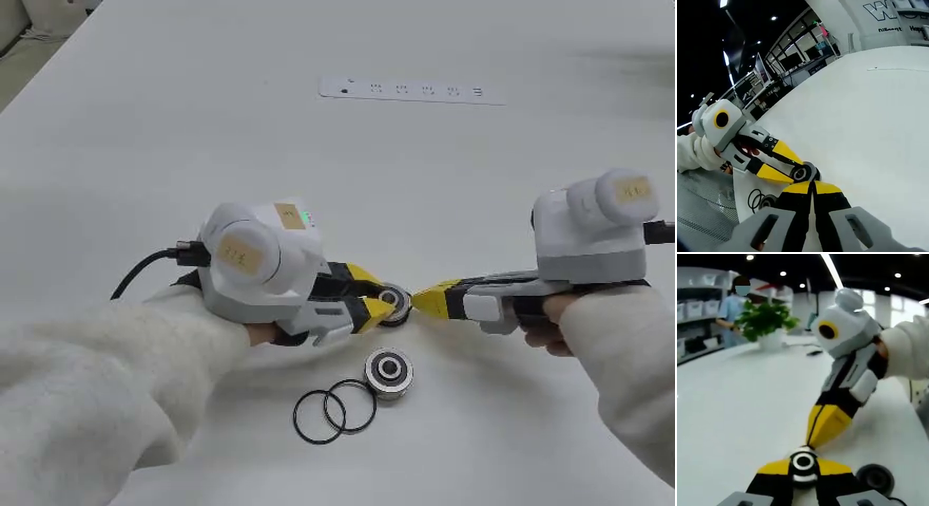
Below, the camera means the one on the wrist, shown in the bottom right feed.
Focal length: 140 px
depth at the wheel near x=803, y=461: 0.113 meters.
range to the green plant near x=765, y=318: 0.662 meters.
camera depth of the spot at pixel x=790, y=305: 4.243 meters.
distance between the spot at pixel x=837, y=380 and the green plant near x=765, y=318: 0.635 meters.
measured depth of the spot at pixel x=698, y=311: 1.471 meters.
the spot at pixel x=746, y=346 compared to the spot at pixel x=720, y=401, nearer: The spot at pixel x=720, y=401.
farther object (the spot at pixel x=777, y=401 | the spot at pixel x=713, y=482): The spot at pixel x=777, y=401.
